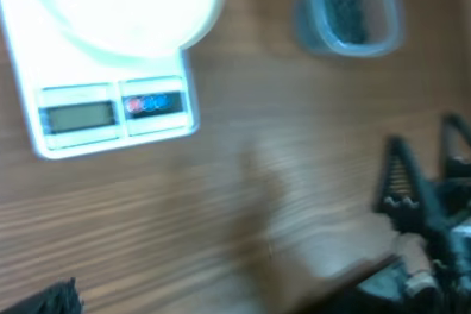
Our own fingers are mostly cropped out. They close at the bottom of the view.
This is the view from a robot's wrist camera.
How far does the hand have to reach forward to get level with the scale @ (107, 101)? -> Approx. 28.4cm.
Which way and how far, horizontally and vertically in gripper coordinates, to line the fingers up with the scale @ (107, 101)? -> 15.2cm left; 3.1cm down.
